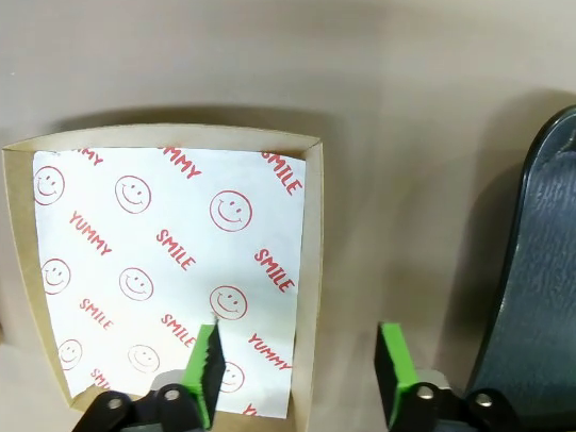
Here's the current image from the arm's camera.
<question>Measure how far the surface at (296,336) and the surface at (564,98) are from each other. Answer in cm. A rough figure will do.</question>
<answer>roughly 16 centimeters</answer>
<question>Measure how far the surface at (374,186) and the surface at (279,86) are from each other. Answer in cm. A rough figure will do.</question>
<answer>roughly 5 centimeters</answer>
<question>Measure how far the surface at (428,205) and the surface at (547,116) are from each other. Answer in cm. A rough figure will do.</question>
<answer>roughly 6 centimeters</answer>
